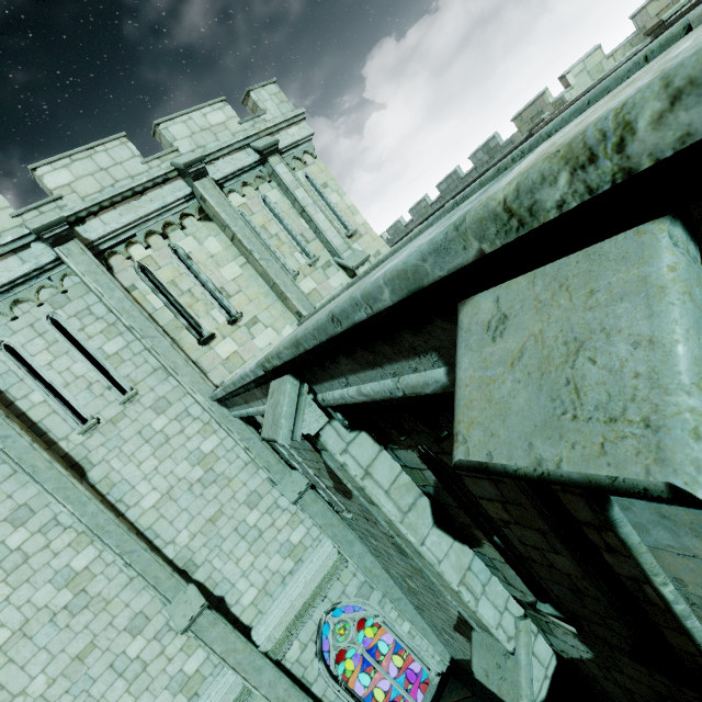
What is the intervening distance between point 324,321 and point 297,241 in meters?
9.66

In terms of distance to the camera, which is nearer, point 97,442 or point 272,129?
point 97,442

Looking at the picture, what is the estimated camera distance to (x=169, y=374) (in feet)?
28.8

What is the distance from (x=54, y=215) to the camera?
7555mm

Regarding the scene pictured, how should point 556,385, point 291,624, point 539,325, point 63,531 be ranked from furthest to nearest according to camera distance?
point 291,624
point 63,531
point 539,325
point 556,385

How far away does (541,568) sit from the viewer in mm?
3475

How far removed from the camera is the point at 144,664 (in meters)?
7.29

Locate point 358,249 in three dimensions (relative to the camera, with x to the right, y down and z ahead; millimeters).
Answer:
(239, -3394, 11742)

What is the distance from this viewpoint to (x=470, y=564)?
4.37m

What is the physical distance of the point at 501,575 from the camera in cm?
432

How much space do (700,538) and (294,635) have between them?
9687 mm

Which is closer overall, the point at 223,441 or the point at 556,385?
the point at 556,385

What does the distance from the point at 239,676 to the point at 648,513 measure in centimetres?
952

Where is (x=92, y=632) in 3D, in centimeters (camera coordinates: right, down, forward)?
(-522, 568, 709)

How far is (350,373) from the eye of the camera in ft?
9.64

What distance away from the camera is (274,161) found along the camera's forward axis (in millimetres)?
10953

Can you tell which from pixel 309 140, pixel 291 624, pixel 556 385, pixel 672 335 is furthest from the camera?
pixel 309 140

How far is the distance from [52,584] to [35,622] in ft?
2.11

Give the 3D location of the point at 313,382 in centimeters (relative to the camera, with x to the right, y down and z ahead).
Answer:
(-39, 32, 365)

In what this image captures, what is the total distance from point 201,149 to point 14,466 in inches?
350

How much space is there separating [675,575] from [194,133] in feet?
41.3

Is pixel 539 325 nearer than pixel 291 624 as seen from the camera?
Yes

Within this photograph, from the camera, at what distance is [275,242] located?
426 inches
